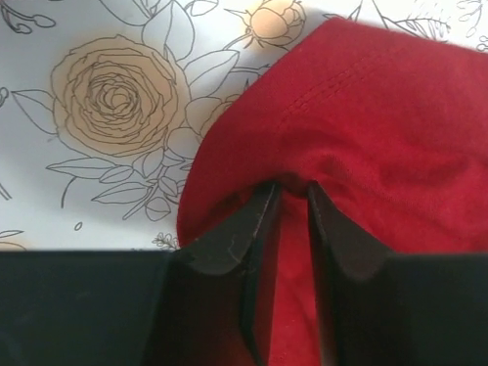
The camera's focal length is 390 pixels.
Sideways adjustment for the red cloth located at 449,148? right by 3 inches
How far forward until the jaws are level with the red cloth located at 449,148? 1 inch
